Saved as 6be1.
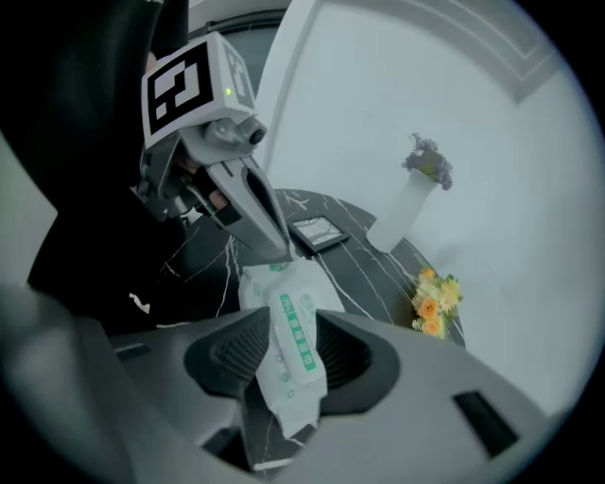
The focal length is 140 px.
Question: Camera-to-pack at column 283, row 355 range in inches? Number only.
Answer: 4.3

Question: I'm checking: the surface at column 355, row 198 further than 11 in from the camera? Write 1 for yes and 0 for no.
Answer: 1

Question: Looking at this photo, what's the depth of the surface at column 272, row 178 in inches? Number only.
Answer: 27.2

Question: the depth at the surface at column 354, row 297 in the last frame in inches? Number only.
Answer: 9.6

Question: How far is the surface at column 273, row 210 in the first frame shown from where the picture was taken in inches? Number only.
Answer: 6.1

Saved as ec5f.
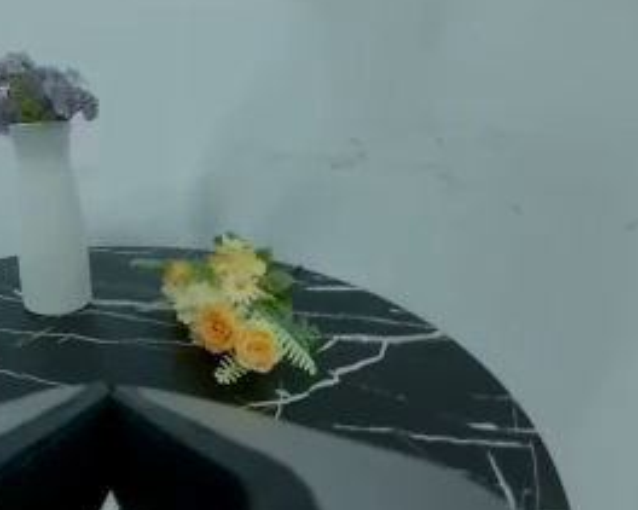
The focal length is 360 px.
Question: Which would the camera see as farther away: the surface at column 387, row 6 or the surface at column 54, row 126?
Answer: surface at column 387, row 6

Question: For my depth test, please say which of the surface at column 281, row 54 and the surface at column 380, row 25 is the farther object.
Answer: surface at column 281, row 54

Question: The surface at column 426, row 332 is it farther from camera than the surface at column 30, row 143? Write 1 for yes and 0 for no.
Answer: 1

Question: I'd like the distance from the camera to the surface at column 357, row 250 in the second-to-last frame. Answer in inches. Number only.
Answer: 14.0

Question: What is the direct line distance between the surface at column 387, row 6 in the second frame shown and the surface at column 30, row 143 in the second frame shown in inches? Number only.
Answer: 19.0

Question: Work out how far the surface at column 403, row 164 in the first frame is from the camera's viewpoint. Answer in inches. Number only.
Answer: 12.2

